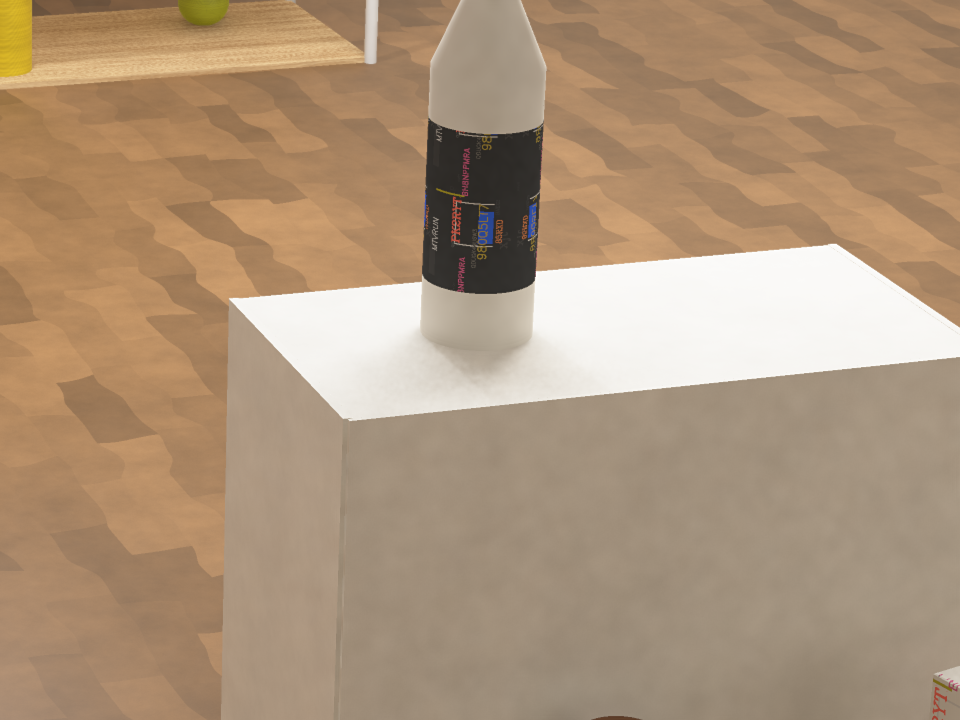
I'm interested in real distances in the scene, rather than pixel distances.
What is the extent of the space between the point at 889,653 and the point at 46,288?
1.254 meters

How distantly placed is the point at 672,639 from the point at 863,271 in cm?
33.4

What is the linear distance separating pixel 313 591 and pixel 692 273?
394 millimetres

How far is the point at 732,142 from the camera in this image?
13.001 feet

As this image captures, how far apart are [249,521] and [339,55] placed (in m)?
1.888

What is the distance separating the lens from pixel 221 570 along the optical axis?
2.789 meters

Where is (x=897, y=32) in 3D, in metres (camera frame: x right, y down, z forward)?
(0.534, -0.419, 4.451)

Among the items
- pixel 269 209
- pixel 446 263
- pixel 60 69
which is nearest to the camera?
pixel 446 263

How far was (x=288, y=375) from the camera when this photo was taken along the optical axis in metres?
2.274

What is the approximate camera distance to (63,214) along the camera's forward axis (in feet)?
11.863

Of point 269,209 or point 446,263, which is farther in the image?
point 269,209

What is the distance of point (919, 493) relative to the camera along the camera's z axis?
236.2cm

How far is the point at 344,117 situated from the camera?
3989 mm

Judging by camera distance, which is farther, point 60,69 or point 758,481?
point 60,69

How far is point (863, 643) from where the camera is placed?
7.835ft

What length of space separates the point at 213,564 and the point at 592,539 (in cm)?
59.9

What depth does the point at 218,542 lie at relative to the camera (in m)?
2.841

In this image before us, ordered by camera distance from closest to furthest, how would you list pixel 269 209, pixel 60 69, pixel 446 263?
pixel 446 263 → pixel 269 209 → pixel 60 69

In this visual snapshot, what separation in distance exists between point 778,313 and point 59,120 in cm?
168.9

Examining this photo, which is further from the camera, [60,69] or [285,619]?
[60,69]

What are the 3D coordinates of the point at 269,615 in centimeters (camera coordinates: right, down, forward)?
(-14.3, 17.3, 236.1)

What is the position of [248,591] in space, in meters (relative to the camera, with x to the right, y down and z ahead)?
(-0.160, 0.160, 2.401)

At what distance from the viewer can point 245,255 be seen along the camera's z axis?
3.518m
